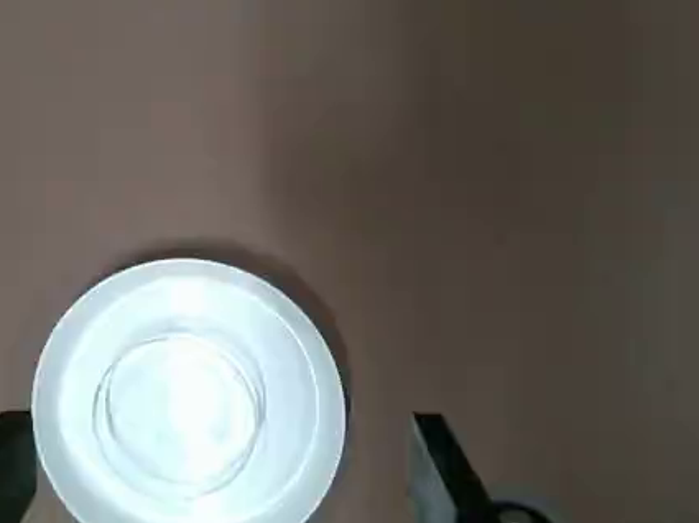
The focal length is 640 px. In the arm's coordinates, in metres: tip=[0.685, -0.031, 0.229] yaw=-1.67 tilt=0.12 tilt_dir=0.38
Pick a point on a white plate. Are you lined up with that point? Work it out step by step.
White plate: at (188, 395)
Spot straight below the gripper: (271, 294)
Offset right in the image: about -0.051 m
Offset up in the image: about -0.064 m
Image right, in the arm's axes = (cos(yaw), sin(yaw)) = (cos(-1.67), sin(-1.67)) = (-0.099, -0.995)
Image up, in the arm's axes = (-sin(yaw), cos(yaw)) = (0.995, -0.099)
Move = offset right * image right + offset up * image up = -0.051 * (-0.099, -0.995) + (-0.064) * (0.995, -0.099) = (-0.059, 0.057) m
Target = tip + move = (0.685, -0.031) + (-0.059, 0.057) = (0.626, 0.026) m
Distance to move = sqrt((-0.059)^2 + 0.057^2) = 0.082 m
Lined up (within 0.02 m)? 0.082 >= 0.02, so no
